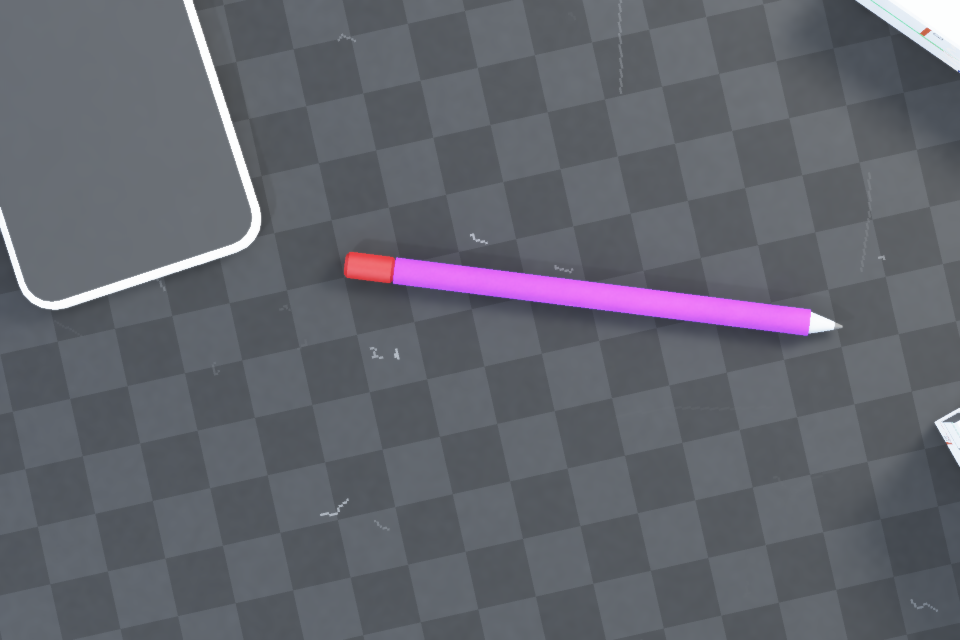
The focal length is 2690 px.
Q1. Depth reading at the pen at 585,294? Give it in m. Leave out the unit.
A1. 0.783

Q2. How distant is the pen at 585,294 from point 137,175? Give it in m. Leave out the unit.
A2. 0.135

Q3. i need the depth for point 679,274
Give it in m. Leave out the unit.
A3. 0.791

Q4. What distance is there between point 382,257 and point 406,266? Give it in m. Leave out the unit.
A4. 0.008

